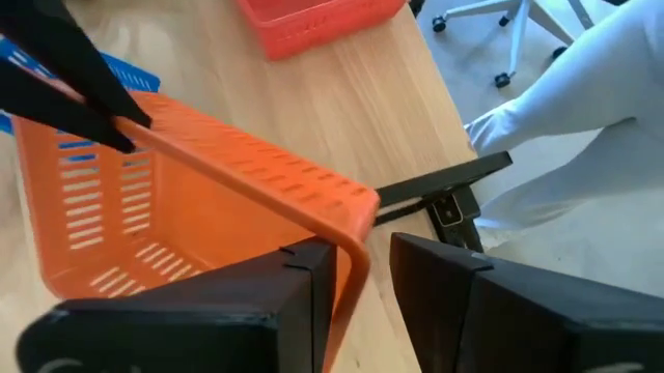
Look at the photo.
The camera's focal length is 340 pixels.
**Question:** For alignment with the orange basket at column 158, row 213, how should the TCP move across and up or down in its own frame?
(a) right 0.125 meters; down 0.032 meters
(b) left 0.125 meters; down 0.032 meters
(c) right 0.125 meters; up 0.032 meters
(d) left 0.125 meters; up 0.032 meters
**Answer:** (b)

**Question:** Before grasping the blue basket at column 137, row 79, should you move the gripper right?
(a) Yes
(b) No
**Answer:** (b)

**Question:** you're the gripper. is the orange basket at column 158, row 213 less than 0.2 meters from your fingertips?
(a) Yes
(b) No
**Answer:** (a)

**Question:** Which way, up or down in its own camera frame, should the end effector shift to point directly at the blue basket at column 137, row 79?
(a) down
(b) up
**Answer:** (b)

